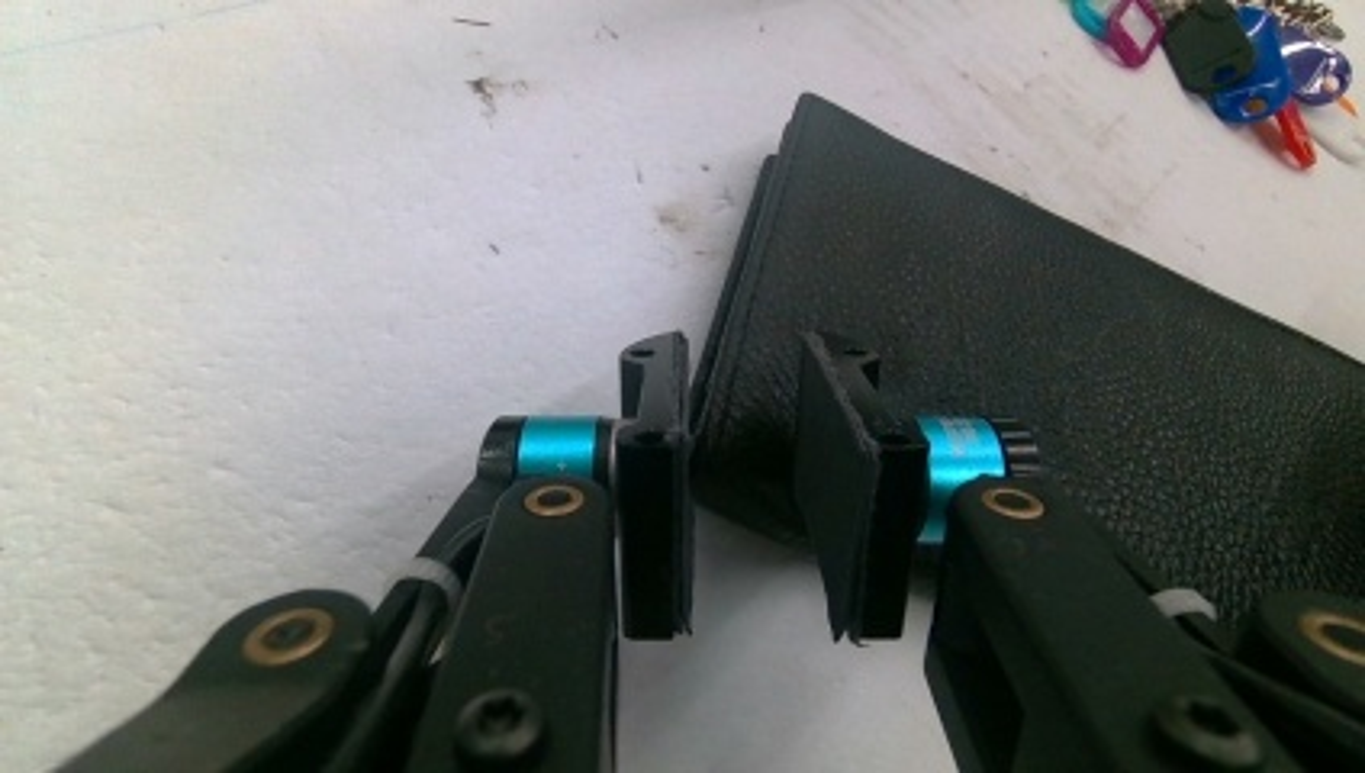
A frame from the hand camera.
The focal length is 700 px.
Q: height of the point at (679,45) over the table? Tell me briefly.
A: Its height is 0.0 cm.
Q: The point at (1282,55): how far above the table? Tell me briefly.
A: Its height is 2.0 cm.
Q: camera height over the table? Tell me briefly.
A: It's 11.0 cm up.
